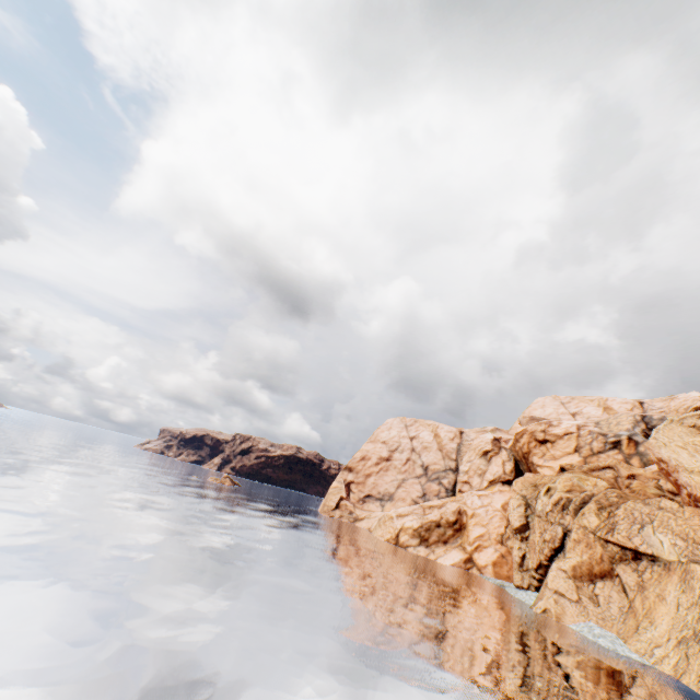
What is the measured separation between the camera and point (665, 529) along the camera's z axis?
34938 mm

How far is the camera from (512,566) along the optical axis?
47.7 m

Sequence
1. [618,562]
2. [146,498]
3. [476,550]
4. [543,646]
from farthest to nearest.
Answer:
[476,550] → [146,498] → [618,562] → [543,646]

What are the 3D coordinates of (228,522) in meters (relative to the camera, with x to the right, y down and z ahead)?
(-14.06, 19.86, 40.34)

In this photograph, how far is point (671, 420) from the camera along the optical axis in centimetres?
4250

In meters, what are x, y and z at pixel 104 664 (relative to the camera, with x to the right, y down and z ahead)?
(-8.13, 10.42, 11.59)

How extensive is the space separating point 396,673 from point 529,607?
27.5 m

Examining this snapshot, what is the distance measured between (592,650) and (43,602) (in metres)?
35.2

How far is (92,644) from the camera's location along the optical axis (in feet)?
40.8

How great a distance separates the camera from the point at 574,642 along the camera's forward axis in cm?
2708

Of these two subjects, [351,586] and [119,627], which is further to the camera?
[351,586]

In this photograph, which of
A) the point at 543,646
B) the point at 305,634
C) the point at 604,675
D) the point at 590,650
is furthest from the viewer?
the point at 590,650

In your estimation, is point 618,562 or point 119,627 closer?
point 119,627

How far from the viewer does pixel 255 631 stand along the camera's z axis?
16.3 metres

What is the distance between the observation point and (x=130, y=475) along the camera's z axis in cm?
5972

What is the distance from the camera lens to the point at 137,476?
6050 centimetres

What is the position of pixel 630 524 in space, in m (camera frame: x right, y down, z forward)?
(29.41, 18.29, 36.69)

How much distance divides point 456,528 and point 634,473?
25535 mm

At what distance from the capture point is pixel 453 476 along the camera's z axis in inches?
3095

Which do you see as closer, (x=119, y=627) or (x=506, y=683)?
(x=119, y=627)

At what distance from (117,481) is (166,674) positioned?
46660 mm

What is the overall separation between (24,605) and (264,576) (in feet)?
45.3

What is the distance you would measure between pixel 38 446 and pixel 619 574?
304 feet
